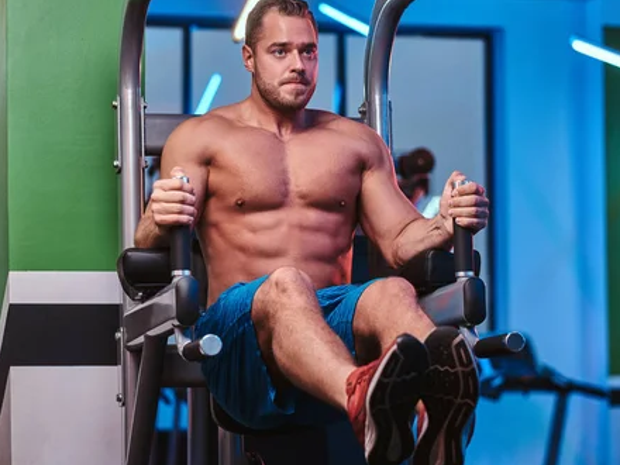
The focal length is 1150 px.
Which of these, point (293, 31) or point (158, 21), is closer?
point (293, 31)

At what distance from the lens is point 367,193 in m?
2.81

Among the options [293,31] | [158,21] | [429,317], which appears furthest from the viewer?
[158,21]

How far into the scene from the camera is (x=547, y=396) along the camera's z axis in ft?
24.9

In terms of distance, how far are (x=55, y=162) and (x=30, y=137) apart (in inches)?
3.8

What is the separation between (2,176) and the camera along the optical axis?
3.19 meters

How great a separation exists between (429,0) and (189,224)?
559 cm

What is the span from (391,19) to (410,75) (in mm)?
4571

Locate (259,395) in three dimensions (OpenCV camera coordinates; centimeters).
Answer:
(-10, 33, 232)

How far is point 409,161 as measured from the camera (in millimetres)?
5154

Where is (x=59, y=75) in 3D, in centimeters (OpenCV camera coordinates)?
(-68, -43, 315)

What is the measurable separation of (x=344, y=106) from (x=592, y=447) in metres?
2.75

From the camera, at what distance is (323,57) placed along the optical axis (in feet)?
24.3

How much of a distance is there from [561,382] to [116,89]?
3.99m

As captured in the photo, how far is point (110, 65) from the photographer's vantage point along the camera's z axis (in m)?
3.18

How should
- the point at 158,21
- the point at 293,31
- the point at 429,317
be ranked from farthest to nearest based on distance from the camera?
1. the point at 158,21
2. the point at 293,31
3. the point at 429,317

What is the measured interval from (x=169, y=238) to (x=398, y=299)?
0.47 metres

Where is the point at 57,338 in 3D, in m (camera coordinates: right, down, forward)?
(-0.68, 0.28, 3.09)

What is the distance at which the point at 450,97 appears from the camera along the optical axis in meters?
7.66

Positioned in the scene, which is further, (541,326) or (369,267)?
(541,326)

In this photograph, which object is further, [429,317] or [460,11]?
[460,11]

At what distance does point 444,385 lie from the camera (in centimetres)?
193

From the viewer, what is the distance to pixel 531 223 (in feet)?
24.5
